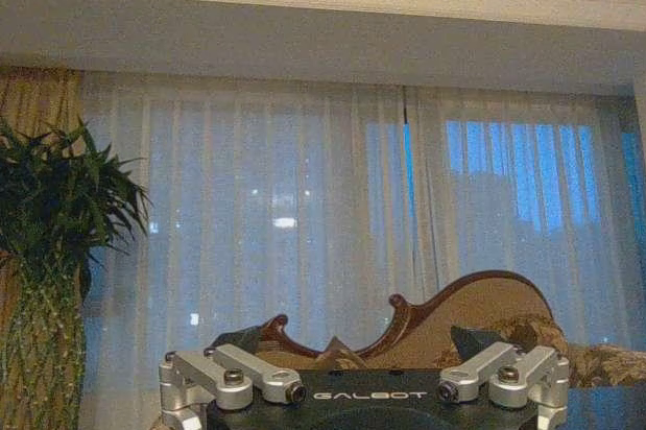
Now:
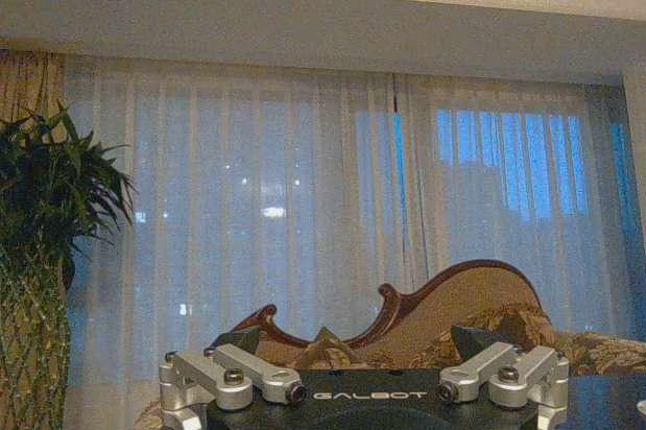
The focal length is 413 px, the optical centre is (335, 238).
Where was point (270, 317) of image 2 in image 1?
[281, 327]
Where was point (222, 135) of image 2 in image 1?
[235, 147]
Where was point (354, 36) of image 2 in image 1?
[364, 49]
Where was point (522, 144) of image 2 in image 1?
[532, 154]
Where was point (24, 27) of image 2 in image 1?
[47, 46]
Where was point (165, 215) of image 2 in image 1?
[178, 226]
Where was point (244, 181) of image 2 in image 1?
[255, 191]
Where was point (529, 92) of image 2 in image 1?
[539, 102]
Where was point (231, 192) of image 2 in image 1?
[243, 203]
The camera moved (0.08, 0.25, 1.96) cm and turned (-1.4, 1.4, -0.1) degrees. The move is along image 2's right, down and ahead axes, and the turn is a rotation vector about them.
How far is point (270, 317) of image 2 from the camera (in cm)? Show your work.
Match in image 1: (281, 327)
Lens distortion: small
Without the rotation = (281, 327) rotated by (1.4, -1.4, 0.1) degrees = (271, 317)
Shift in x = 271 - 270 = 1 px, too small to triangulate
Depth ≈ 190.6 cm
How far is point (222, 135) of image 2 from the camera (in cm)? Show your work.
Match in image 1: (235, 147)
Lens distortion: small
Without the rotation = (235, 147) rotated by (1.4, -1.4, 0.1) degrees = (224, 136)
Shift in x = 224 - 222 = 2 px, too small to triangulate
Depth ≈ 259.2 cm
